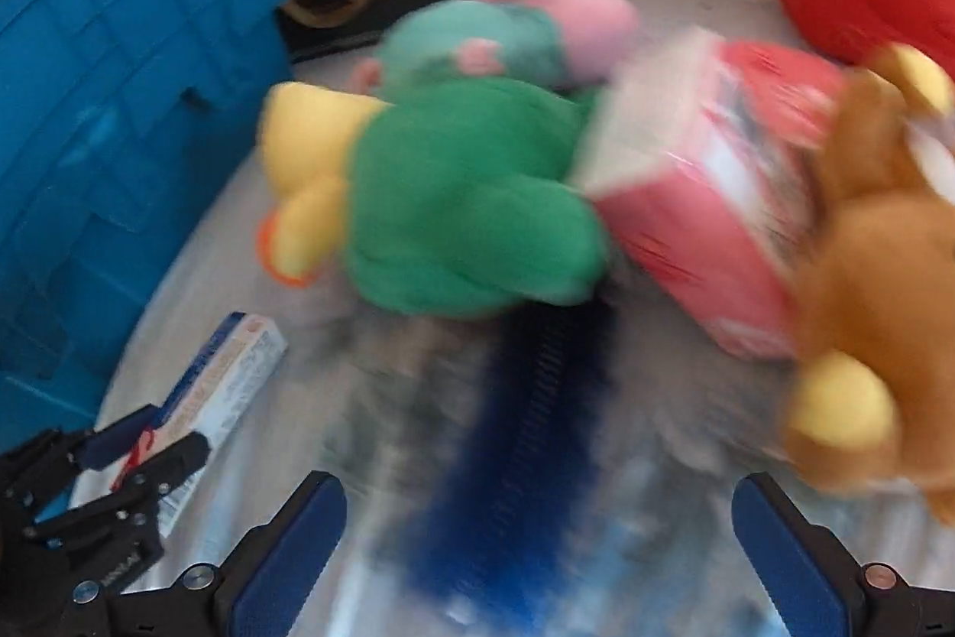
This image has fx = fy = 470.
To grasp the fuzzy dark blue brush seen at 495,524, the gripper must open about 2.3 inches.
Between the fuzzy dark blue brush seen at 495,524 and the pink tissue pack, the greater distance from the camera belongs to the fuzzy dark blue brush.
